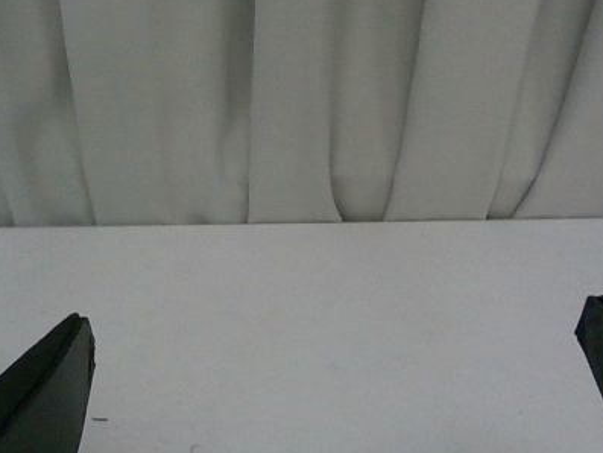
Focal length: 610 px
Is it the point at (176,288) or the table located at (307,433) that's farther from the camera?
The point at (176,288).
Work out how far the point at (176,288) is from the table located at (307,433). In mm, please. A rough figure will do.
172 mm.
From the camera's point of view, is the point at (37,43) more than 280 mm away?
Yes.
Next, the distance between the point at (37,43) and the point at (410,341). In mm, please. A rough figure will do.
361 mm.
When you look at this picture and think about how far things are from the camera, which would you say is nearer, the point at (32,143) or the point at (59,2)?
The point at (59,2).
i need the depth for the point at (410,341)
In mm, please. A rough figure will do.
462 mm.
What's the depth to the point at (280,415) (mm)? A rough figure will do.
400 mm.
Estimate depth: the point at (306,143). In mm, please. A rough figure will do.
504 mm.
